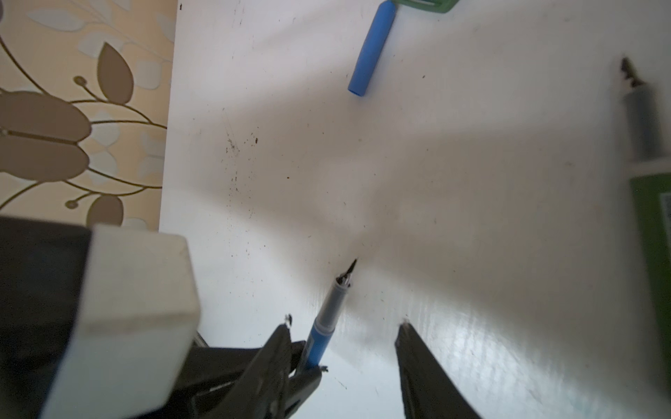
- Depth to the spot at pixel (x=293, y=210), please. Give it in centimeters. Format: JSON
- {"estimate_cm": 22.9}
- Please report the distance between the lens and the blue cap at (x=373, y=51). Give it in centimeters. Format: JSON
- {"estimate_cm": 16.7}
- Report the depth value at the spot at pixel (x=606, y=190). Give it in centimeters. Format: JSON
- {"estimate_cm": 9.9}
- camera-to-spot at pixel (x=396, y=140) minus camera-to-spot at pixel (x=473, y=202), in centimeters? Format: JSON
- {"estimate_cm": 3.2}
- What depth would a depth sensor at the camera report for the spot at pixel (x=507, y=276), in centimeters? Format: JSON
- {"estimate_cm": 11.9}
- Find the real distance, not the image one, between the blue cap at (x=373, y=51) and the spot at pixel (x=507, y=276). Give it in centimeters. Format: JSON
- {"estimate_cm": 15.8}
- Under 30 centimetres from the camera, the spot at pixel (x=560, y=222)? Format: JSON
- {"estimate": true}
